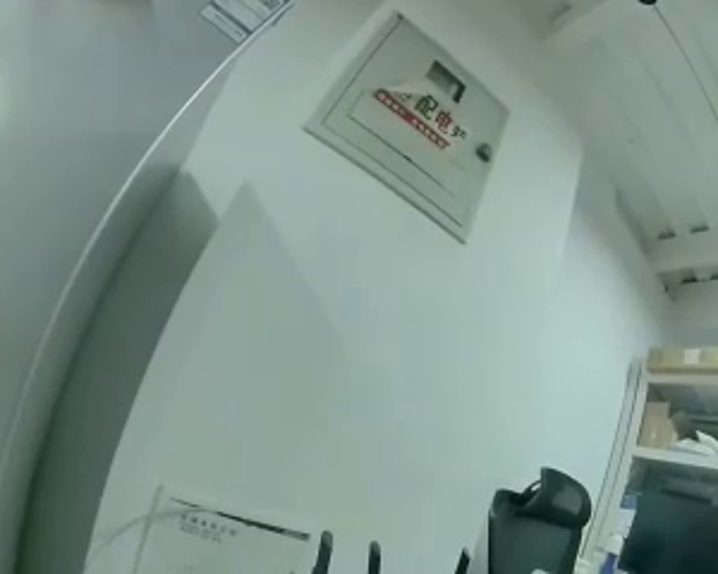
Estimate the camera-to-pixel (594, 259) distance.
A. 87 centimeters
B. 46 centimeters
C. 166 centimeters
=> C
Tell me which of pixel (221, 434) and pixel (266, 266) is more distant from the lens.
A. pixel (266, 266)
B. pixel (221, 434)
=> A
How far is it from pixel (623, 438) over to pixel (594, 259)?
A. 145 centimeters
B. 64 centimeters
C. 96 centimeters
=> C
